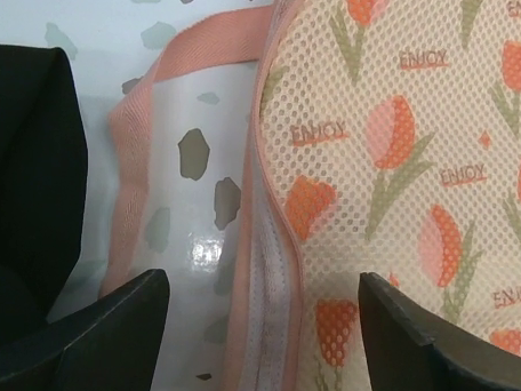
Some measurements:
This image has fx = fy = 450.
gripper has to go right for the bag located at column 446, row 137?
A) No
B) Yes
B
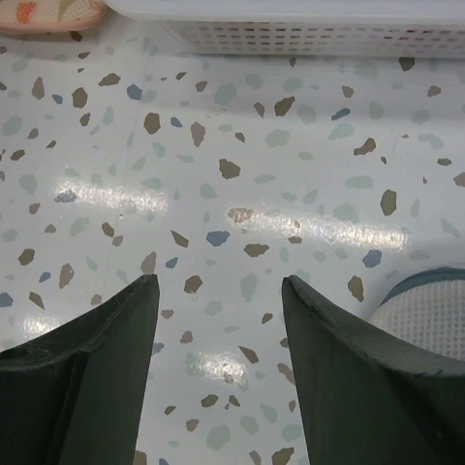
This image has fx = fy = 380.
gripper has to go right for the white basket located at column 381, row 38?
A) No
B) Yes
B
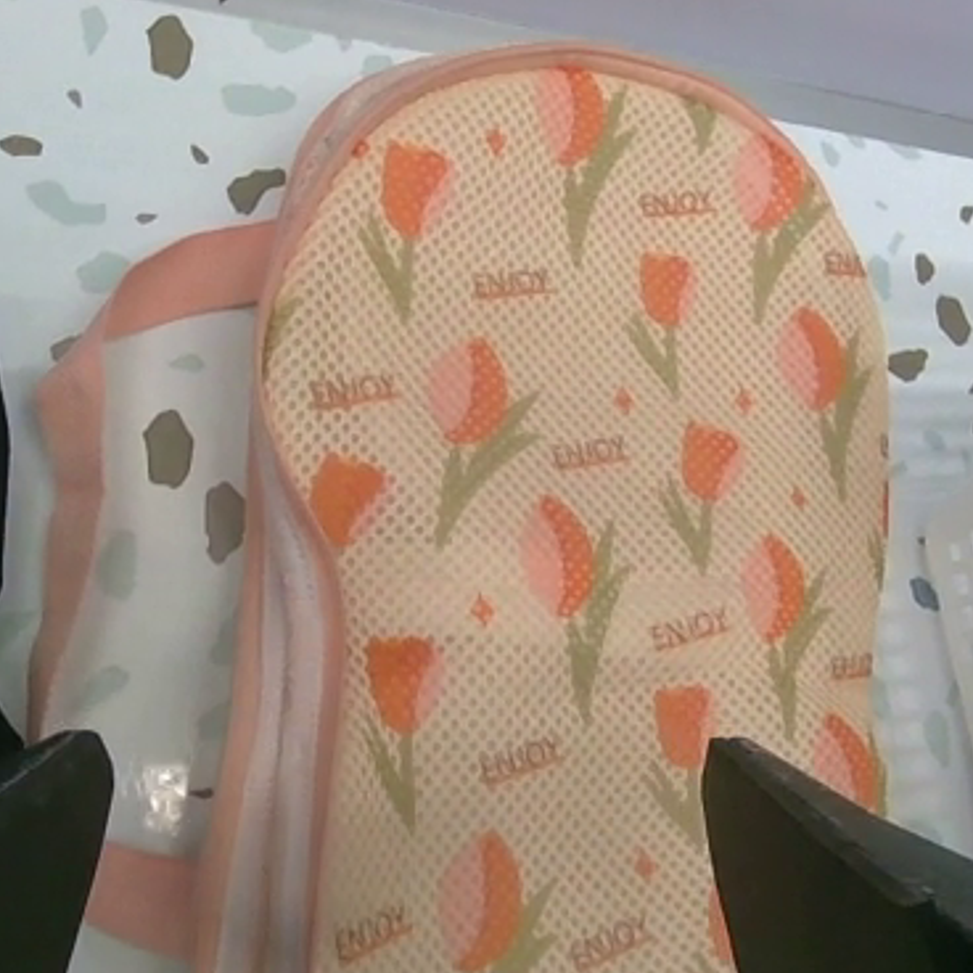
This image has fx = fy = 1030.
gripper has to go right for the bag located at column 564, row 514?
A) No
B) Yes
B
